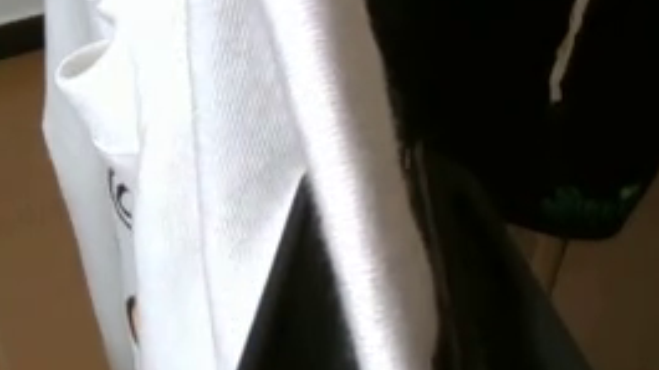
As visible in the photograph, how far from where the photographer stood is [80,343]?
1.375 m

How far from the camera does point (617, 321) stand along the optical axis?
1058mm

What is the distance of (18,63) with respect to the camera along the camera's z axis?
1.896m

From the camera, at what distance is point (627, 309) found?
102.5 cm

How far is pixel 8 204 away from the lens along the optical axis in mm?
1588

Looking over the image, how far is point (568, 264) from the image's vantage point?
1.100 meters

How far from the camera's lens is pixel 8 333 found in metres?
1.384

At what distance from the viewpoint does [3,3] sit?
181.9cm
